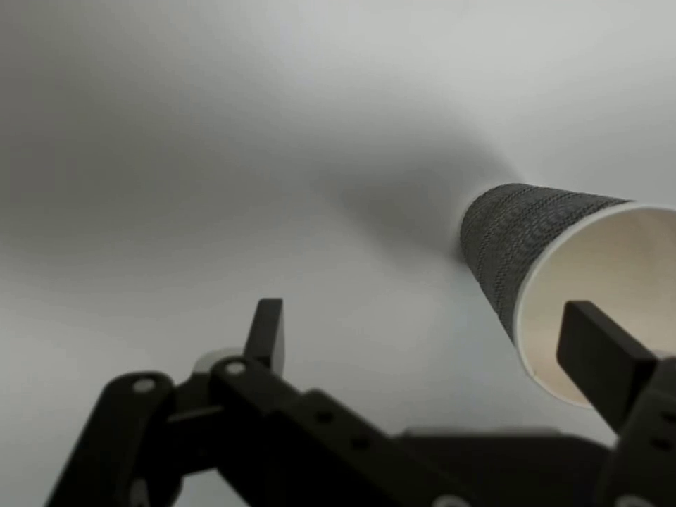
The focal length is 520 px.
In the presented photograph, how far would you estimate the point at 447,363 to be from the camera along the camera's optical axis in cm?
35.9

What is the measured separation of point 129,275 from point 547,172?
0.271m

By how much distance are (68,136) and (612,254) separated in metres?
0.311

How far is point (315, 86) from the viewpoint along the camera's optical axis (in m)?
0.301

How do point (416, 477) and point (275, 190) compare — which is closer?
point (416, 477)

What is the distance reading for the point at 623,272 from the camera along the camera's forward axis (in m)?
0.266

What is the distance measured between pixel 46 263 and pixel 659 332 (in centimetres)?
34.1

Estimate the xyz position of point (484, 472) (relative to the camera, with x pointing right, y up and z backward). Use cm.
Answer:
(2.4, -3.7, -8.7)

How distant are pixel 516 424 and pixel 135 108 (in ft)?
1.090

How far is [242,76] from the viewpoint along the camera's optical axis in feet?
0.975

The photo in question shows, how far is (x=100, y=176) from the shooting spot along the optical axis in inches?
12.14

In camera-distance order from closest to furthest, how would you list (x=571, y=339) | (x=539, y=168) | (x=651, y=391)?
(x=651, y=391)
(x=571, y=339)
(x=539, y=168)

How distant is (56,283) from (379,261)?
207mm

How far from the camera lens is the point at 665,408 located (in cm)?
9.5

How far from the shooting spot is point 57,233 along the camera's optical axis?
31.7 centimetres

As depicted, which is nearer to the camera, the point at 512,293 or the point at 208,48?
the point at 512,293

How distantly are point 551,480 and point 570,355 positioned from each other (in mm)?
78

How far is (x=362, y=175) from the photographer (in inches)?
12.53

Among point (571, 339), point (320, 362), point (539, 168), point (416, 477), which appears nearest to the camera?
point (416, 477)

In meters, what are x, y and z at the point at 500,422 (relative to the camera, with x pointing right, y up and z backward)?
(0.117, -0.122, -0.375)

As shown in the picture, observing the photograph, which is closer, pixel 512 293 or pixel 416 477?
pixel 416 477

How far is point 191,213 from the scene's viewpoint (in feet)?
1.044

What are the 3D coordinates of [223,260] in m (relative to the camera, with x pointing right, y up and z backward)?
(-0.073, -0.005, -0.328)
